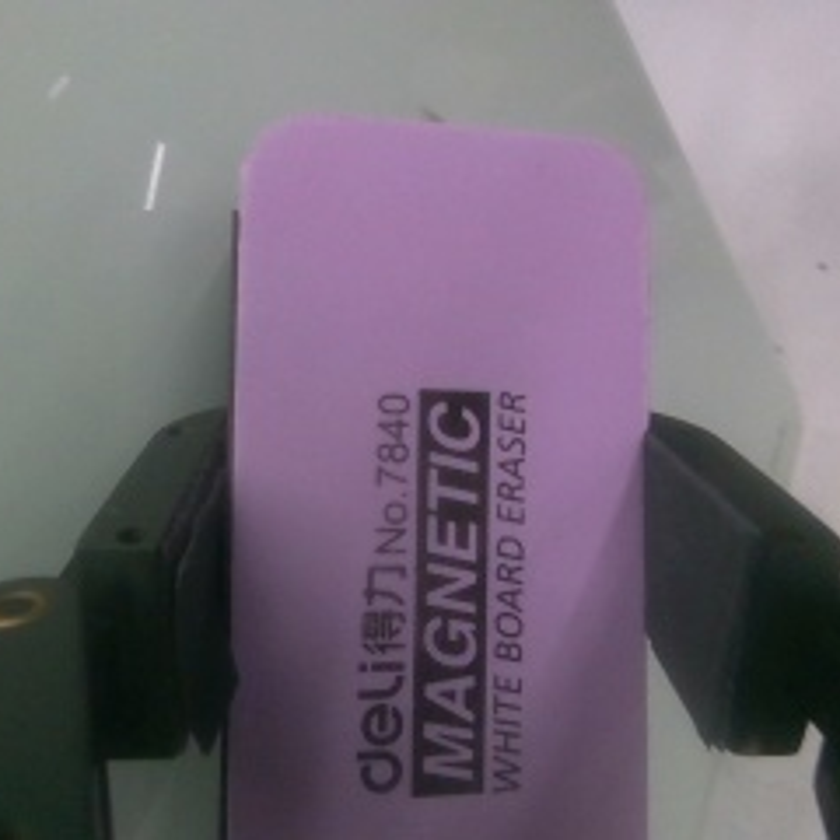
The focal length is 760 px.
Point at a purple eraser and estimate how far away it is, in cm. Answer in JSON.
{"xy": [439, 715], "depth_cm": 7.6}
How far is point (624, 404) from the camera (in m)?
0.082
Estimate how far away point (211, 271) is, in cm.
12.3
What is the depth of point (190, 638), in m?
0.069
